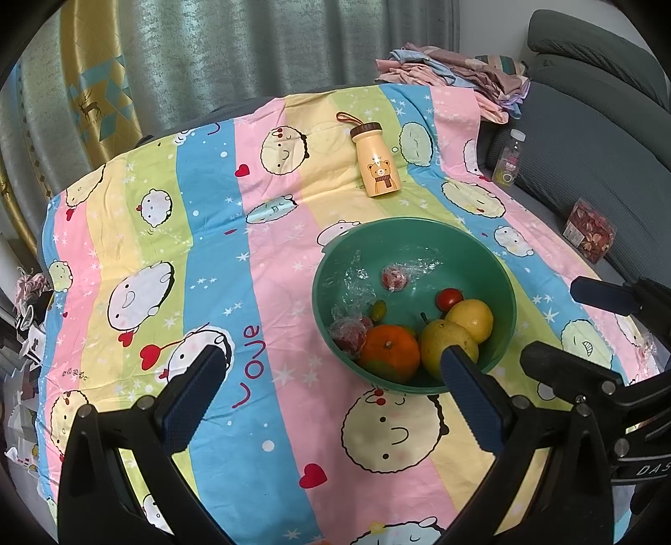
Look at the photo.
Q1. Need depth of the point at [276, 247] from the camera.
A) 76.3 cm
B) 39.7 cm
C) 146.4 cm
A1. B)

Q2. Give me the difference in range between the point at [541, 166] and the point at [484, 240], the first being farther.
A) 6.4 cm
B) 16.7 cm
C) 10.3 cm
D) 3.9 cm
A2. A)

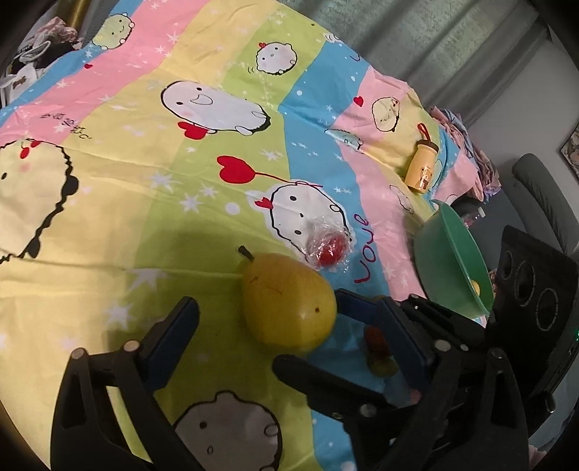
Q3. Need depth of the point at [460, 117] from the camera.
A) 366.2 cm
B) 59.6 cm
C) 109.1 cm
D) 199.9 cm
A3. B)

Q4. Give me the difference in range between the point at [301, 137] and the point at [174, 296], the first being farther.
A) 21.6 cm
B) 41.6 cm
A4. A)

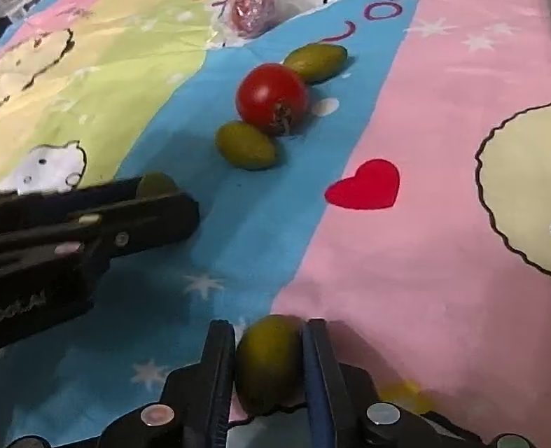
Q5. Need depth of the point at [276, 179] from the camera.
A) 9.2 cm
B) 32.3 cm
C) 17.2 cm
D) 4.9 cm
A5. C)

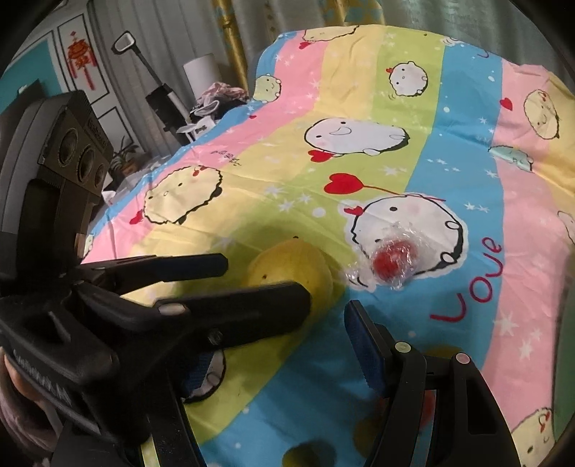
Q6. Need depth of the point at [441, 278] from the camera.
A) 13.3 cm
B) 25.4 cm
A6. A)

